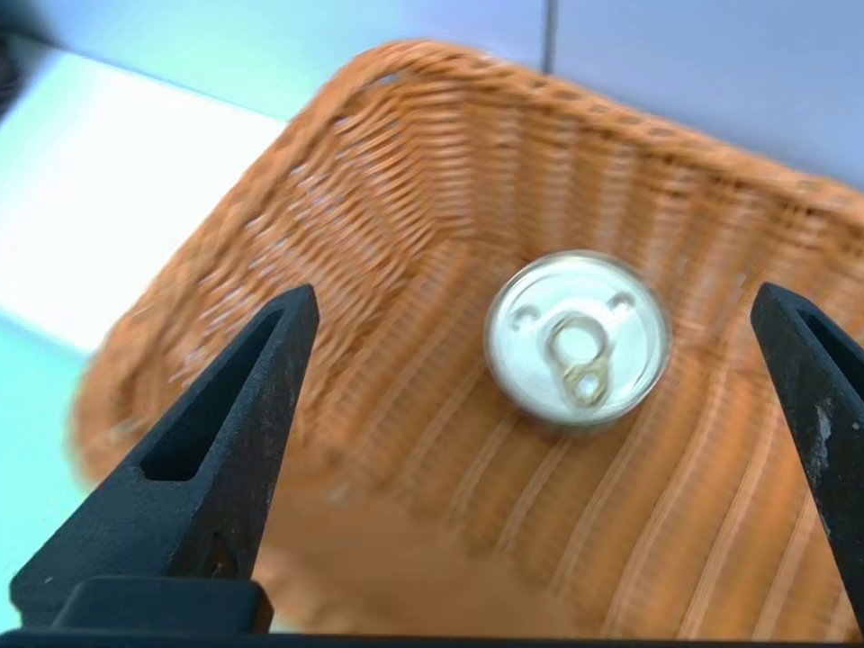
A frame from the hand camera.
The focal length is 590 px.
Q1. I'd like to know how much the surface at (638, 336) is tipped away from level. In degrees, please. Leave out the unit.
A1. 4

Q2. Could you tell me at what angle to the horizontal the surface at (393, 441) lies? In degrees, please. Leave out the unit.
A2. 1

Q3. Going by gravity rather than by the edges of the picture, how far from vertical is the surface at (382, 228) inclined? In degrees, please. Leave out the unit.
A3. 19

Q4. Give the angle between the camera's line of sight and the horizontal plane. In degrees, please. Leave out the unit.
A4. 63

